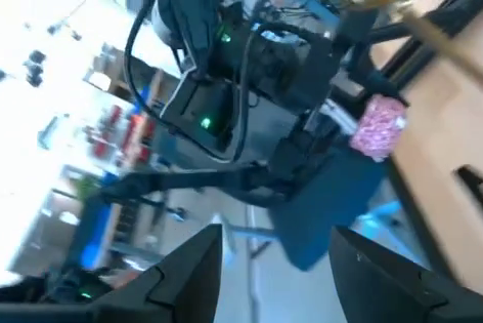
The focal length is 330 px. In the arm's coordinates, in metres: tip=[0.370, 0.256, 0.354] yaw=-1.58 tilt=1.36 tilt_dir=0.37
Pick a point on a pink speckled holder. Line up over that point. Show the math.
Pink speckled holder: at (383, 122)
Going straight down, the gripper lands: right of the picture
Error right in the picture ≈ -0.031 m
Error up in the picture ≈ 0.223 m
Picture right, in the arm's axes = (cos(yaw), sin(yaw)) = (cos(-1.58), sin(-1.58)) = (-0.009, -1.000)
Picture up, in the arm's axes = (-sin(yaw), cos(yaw)) = (1.000, -0.009)
Move = error right · picture right + error up · picture up = -0.031 · (-0.009, -1.000) + 0.223 · (1.000, -0.009) = (0.223, 0.029) m
New position = tip + move = (0.370, 0.256) + (0.223, 0.029) = (0.593, 0.285) m
Distance to move = √(0.223² + 0.029²) = 0.225 m
Lined up already (within 0.02 m)? 0.225 ≥ 0.02, so no
